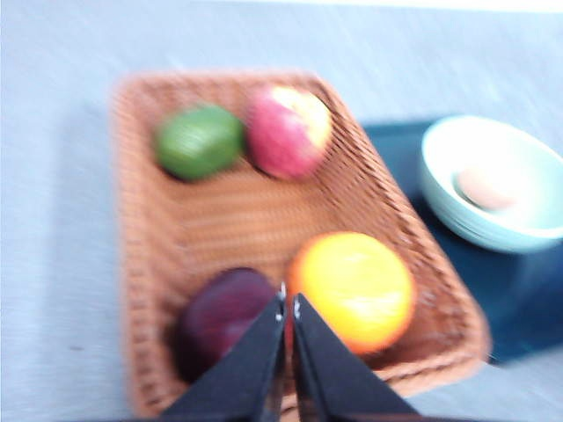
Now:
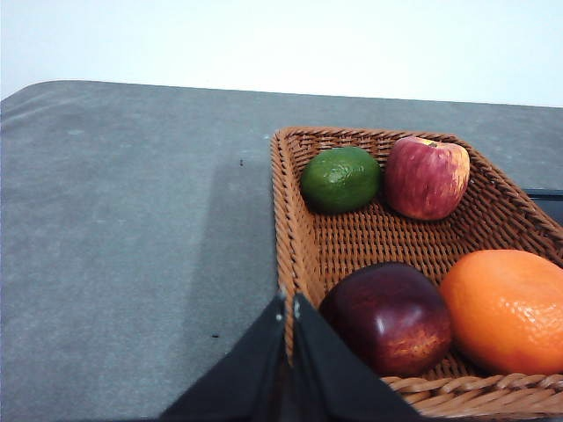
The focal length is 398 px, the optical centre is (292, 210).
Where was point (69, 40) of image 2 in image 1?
out of view
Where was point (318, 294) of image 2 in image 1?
[177, 292]
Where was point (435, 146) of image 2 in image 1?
[294, 107]
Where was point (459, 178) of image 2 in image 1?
[319, 140]
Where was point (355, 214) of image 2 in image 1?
[221, 176]
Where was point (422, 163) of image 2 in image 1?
[281, 129]
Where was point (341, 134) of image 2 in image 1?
[198, 83]
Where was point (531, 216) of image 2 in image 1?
[379, 183]
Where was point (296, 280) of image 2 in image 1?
[139, 311]
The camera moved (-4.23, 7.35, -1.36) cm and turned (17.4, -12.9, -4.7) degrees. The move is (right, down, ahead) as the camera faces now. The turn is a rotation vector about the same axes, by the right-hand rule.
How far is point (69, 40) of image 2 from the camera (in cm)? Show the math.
In image 1: out of view, so can't triangulate
Depth by eye ≈ 64.3 cm
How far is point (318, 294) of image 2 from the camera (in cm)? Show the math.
In image 1: (177, 292)
Lens distortion: small
With the camera's turn undone = (177, 292) rotated by (-17.4, 12.9, 4.7) degrees = (251, 417)
Disparity in y = 417 - 294 = 123 px
Pixels from centre = 417 - 210 = 207 px
Depth = (focal length · move down - pixels from centre · move ahead) / disparity = (398 · 7.35 - 207 · (-1.36)) / 123 = (2925.3 - (-281.52)) / 123 = 3206.82 / 123 = 26.1 cm
